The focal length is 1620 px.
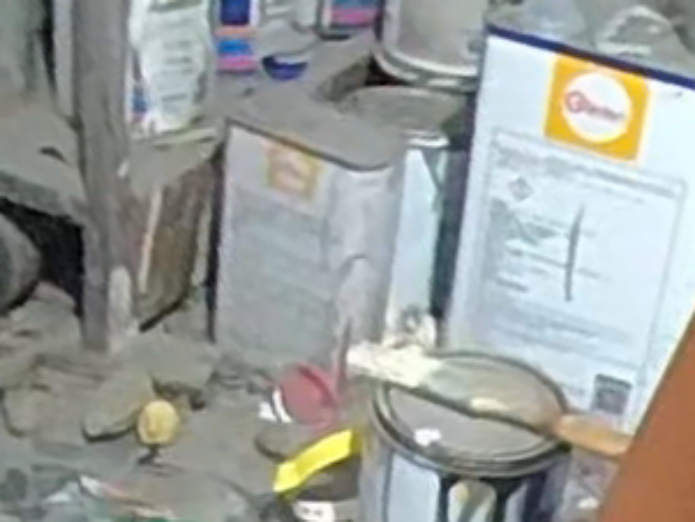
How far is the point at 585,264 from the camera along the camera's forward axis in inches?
39.02

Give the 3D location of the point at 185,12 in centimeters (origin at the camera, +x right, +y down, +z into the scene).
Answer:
(-10.4, -15.9, 105.2)

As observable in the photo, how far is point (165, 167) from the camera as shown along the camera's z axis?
105.4cm

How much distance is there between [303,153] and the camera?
3.224 ft

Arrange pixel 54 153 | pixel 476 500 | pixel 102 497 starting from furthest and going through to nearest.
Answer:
pixel 54 153 → pixel 102 497 → pixel 476 500

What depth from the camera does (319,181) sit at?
98.4 cm

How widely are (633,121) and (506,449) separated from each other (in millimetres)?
232

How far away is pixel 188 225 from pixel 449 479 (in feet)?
1.144

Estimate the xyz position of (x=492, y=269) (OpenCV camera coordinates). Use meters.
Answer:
(0.092, 0.005, 1.019)

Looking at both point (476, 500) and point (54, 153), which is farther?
point (54, 153)

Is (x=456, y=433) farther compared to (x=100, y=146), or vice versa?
(x=100, y=146)

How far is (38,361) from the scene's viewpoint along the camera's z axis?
103.8 centimetres

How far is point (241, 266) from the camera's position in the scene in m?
1.052

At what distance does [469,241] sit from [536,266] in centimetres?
4.6

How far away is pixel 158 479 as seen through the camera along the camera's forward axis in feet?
3.142

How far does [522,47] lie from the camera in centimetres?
93.9

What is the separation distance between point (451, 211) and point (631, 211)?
0.554ft

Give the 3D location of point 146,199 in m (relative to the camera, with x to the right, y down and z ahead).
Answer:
(-0.123, -0.037, 0.999)

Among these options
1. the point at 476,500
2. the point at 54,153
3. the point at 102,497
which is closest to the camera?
the point at 476,500

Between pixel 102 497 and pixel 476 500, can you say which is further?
pixel 102 497

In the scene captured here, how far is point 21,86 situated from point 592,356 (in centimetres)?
41.3

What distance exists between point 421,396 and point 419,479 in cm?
4.4

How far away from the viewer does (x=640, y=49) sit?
94.4cm
